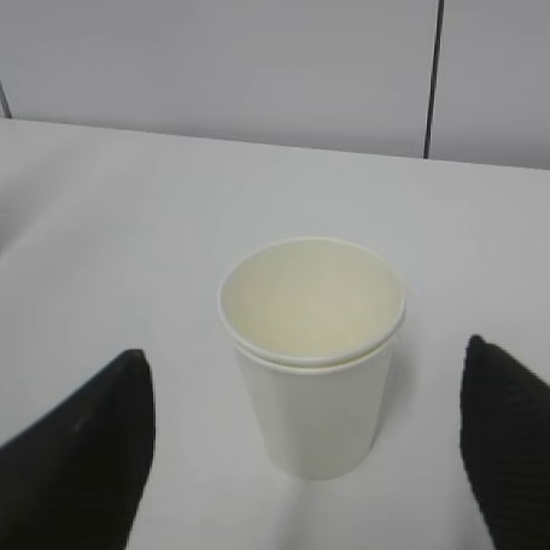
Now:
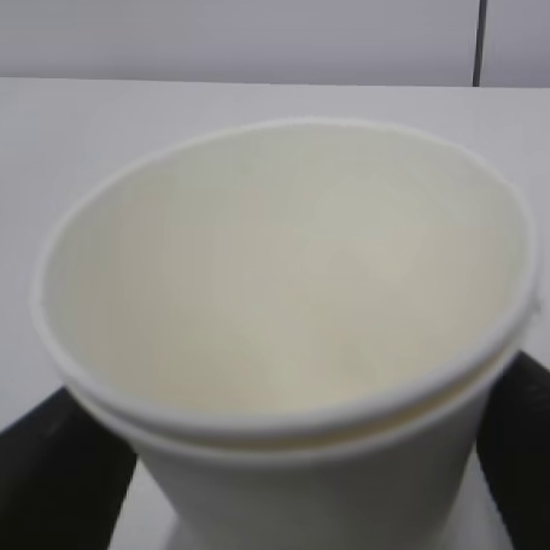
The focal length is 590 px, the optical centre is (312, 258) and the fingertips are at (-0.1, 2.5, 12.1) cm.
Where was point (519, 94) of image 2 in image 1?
[449, 165]
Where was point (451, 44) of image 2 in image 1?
[407, 126]
